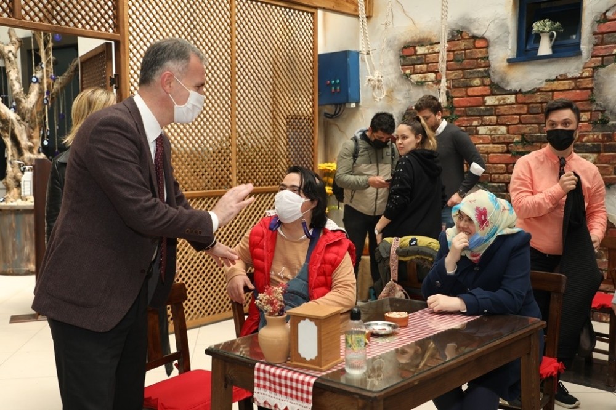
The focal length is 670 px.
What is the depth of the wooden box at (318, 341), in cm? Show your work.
Edges: (314, 303), (314, 370)
Real size ≈ 18.9 cm
Size in the image = 370 - 303 = 67 px
Distance from the camera = focal length · real size / size in the image = 670 · 18.9 / 67 = 189.0 cm
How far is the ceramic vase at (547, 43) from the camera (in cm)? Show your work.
Edges: (548, 32), (545, 55)
Real size ≈ 18.6 cm
Size in the image = √((548 - 545)² + (55 - 32)²) = 23 px
Distance from the camera = focal length · real size / size in the image = 670 · 18.6 / 23 = 541.8 cm
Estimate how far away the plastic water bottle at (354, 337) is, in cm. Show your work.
Edges: (355, 307), (355, 375)
Real size ≈ 18.7 cm
Size in the image = 375 - 307 = 68 px
Distance from the camera = focal length · real size / size in the image = 670 · 18.7 / 68 = 184.2 cm
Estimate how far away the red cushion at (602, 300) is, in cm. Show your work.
Edges: (592, 300), (612, 300)
Real size ≈ 11.8 cm
Size in the image = 612 - 592 = 20 px
Distance from the camera = focal length · real size / size in the image = 670 · 11.8 / 20 = 395.3 cm
